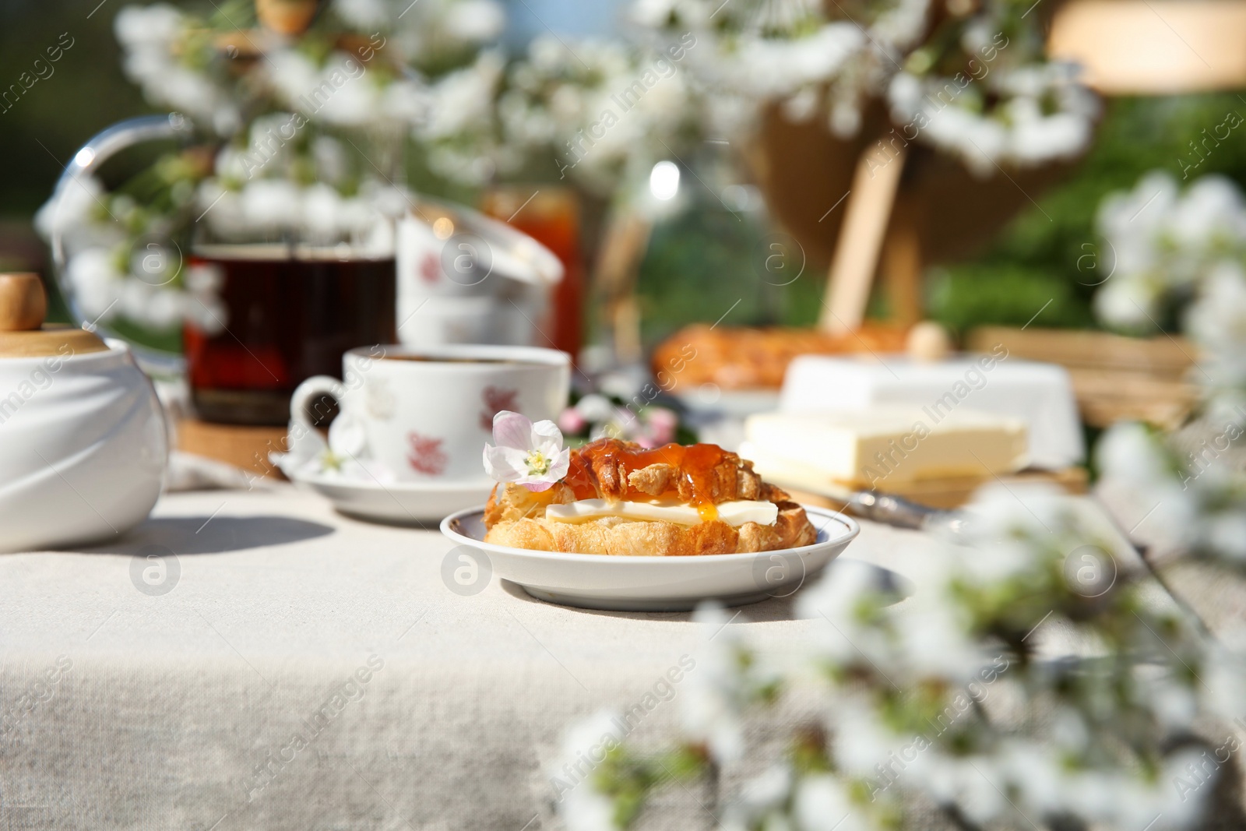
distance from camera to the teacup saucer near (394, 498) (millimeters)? About 702 millimeters
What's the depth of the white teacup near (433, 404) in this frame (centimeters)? About 70.1 centimeters
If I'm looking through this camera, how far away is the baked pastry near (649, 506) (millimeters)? About 595 millimeters
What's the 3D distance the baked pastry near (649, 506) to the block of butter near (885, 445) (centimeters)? About 19.3 centimeters
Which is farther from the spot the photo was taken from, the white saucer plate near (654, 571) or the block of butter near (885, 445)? The block of butter
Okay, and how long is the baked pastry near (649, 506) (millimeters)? About 110 millimeters
